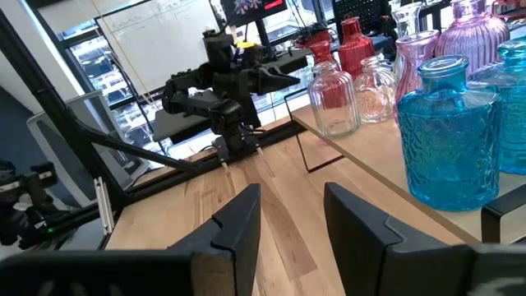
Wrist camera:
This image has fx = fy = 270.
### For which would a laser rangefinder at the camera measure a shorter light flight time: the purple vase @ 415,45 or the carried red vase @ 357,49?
the purple vase

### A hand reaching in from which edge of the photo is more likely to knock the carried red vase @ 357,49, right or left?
right

